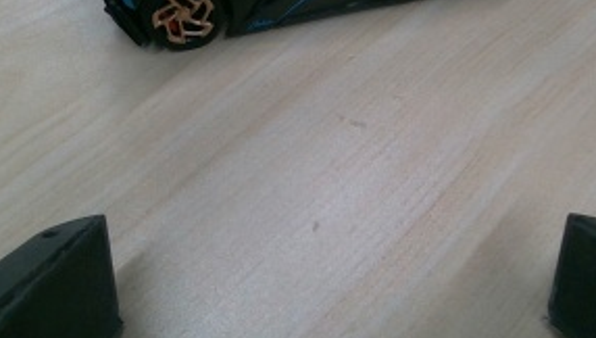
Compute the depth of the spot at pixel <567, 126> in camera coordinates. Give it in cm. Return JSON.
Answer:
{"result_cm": 12.5}
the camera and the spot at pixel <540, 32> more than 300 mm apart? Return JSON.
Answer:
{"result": false}
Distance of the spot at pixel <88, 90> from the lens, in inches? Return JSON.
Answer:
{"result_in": 5.0}
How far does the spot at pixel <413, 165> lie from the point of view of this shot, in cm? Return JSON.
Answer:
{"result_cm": 11.7}
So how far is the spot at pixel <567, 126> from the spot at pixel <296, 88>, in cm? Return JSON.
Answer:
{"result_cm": 7.5}
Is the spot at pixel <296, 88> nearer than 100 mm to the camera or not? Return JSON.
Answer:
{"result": false}
